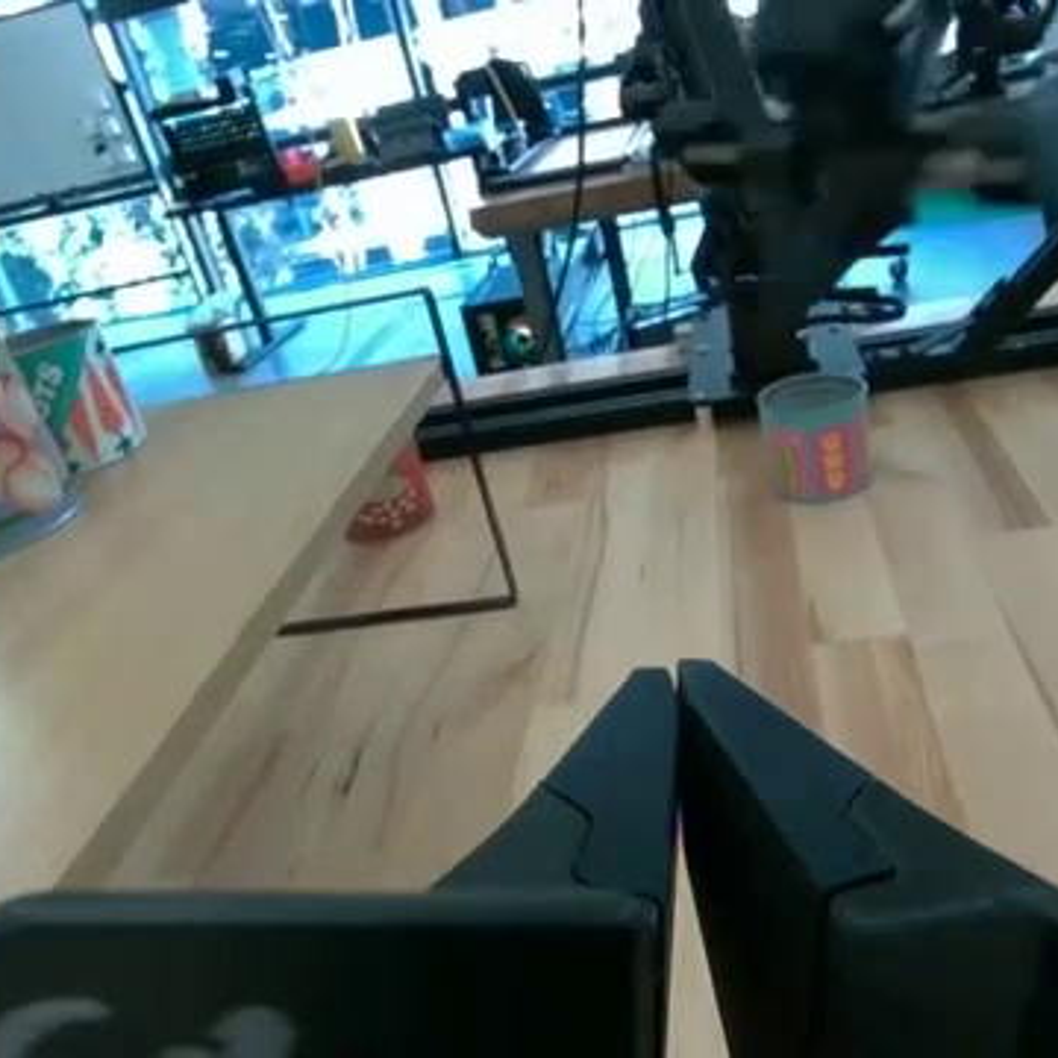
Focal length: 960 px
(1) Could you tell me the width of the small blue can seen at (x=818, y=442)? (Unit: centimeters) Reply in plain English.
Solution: For the small blue can seen at (x=818, y=442), the width is 5.8 centimeters.
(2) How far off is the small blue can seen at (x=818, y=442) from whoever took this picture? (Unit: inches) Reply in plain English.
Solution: In this image, the depth of the small blue can seen at (x=818, y=442) is roughly 21.8 inches.
